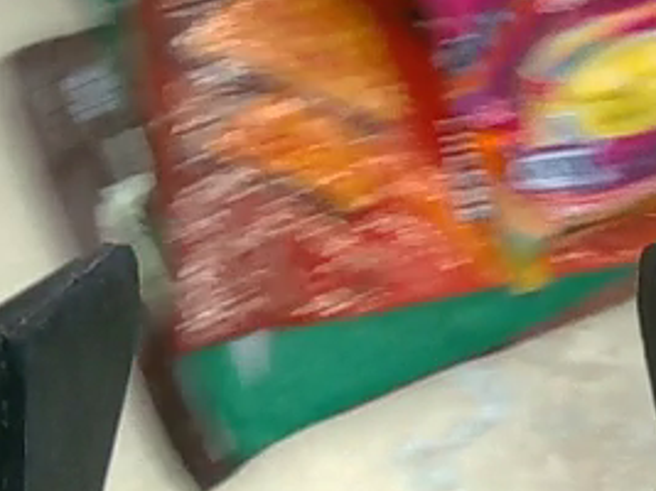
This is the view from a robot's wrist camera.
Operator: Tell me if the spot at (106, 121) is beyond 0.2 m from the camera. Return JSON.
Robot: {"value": true}
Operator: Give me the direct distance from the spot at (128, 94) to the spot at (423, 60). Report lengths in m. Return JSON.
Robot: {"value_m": 0.103}
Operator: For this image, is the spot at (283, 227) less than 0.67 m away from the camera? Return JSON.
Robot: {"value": true}
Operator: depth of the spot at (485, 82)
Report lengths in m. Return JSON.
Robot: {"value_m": 0.297}
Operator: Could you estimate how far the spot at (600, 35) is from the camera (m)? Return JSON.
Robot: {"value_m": 0.302}
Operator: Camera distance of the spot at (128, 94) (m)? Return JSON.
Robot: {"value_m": 0.339}
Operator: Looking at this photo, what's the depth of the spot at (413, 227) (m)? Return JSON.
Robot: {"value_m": 0.318}
